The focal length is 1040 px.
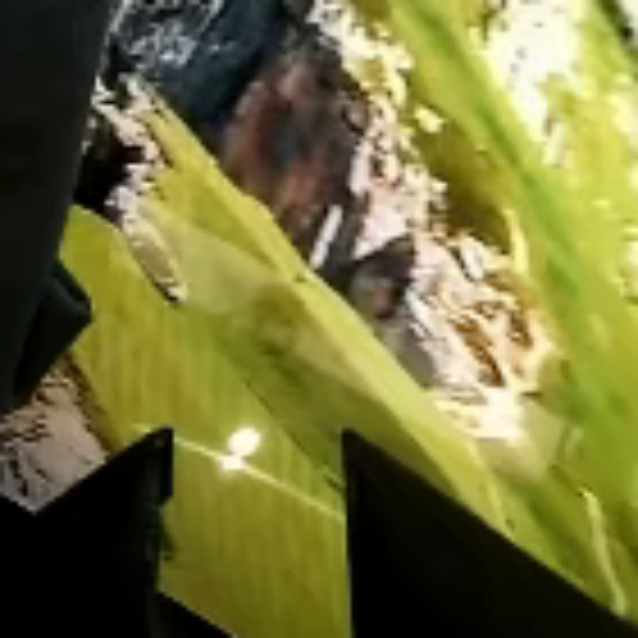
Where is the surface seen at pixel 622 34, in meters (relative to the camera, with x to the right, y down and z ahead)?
(0.086, -0.082, 0.310)

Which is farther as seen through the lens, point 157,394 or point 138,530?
point 157,394

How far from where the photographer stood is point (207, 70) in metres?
0.342

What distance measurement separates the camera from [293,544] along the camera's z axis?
0.375m

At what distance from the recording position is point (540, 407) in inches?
13.49

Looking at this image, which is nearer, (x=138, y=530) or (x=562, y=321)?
(x=138, y=530)

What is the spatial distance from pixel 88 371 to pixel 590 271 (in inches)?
6.99

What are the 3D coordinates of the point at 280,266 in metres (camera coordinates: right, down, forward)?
(-0.013, -0.018, 0.353)

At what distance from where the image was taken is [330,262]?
0.349m

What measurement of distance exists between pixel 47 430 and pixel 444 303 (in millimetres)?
158

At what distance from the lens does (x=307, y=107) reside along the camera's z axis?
0.339 m

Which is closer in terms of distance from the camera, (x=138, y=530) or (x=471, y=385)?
(x=138, y=530)

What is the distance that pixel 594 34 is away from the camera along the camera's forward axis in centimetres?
31.3

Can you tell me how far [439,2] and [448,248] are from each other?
0.075 meters

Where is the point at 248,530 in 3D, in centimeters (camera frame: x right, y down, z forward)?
(-2.6, 7.7, 37.8)

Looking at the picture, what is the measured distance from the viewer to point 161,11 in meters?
0.340

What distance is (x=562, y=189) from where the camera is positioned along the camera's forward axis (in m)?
0.326

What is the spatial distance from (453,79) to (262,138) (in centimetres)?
6.4

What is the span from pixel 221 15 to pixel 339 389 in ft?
0.425

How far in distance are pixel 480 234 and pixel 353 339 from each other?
0.055 m

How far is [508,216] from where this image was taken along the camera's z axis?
33.2 cm
